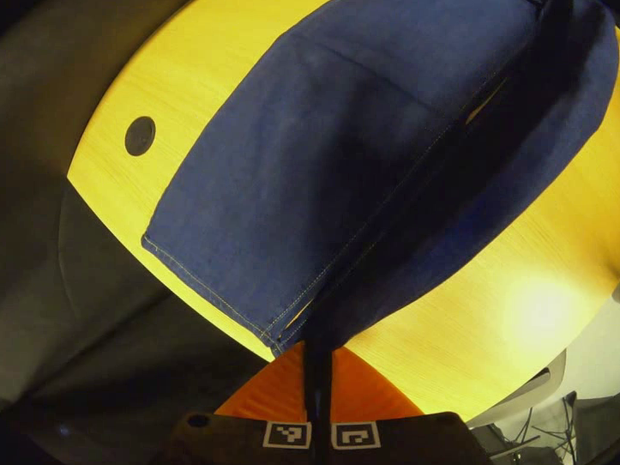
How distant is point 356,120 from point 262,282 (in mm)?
193

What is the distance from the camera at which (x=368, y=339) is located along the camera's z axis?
25.6 cm

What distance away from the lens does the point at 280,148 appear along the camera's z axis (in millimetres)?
237

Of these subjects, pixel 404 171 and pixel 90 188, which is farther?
pixel 90 188

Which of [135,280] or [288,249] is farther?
[135,280]

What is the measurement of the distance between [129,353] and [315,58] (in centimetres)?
67.4

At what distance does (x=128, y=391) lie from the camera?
38.7cm

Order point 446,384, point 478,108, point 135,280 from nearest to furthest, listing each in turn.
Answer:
point 478,108, point 446,384, point 135,280

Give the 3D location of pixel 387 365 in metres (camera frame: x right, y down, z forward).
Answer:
(0.082, 0.162, 0.256)

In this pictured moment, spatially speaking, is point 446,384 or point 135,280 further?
point 135,280

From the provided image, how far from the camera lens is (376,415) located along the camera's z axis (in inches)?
2.89

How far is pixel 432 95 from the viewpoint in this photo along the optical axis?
0.204 m

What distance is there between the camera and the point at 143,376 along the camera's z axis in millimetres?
430

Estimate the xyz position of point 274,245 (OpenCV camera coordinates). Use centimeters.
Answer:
(-3.3, 1.4, 25.3)

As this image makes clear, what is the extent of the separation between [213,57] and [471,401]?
0.563m

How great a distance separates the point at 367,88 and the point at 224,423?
0.902 feet

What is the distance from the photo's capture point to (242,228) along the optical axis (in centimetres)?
25.6

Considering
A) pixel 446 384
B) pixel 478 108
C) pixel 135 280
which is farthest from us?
pixel 135 280

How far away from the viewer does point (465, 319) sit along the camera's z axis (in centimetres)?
23.2

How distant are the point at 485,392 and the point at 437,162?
324 millimetres

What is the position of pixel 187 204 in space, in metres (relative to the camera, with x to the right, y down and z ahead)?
(-0.127, -0.033, 0.262)

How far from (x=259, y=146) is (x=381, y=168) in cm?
11.3

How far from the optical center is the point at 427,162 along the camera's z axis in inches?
8.44
